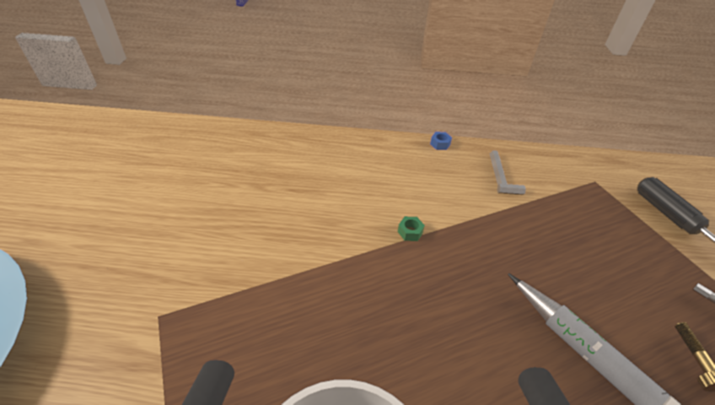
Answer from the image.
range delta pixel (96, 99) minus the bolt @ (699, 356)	158.5 cm
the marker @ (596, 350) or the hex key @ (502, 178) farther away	The hex key
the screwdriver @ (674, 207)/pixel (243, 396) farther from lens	The screwdriver @ (674, 207)
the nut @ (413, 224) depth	34.7 cm
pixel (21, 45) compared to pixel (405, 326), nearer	Pixel (405, 326)
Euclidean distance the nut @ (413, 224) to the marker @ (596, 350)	15.7 cm
